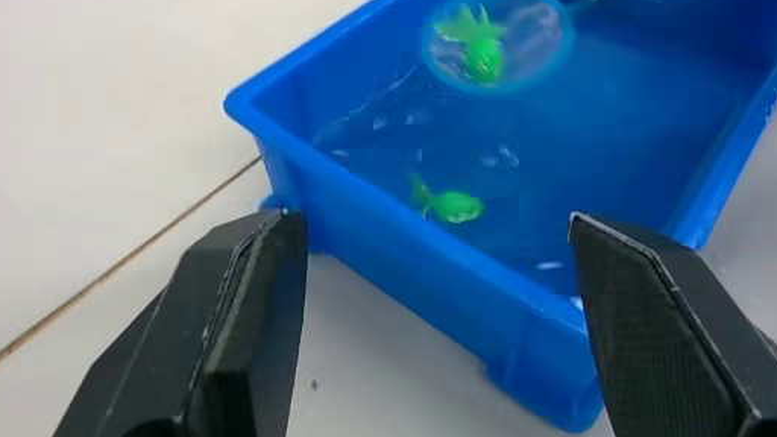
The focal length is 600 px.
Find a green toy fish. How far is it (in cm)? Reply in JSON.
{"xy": [454, 205], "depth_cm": 27.0}
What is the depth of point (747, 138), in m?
0.23
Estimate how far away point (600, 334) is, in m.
0.09
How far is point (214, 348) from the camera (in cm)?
6.0
